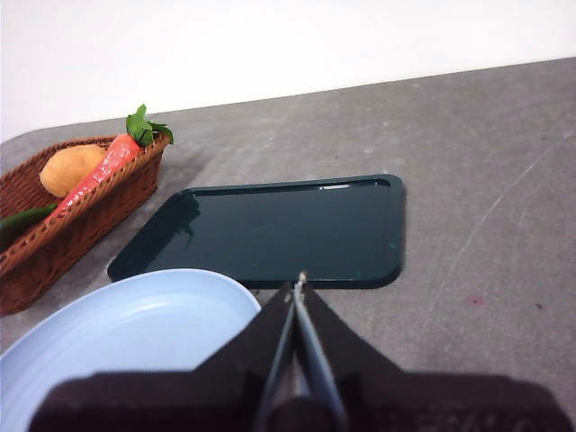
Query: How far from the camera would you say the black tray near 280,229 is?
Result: around 0.385 m
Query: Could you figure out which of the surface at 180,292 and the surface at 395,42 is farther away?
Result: the surface at 395,42
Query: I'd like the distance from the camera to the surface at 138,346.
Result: around 0.296 m
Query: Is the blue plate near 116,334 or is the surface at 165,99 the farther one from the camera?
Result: the surface at 165,99
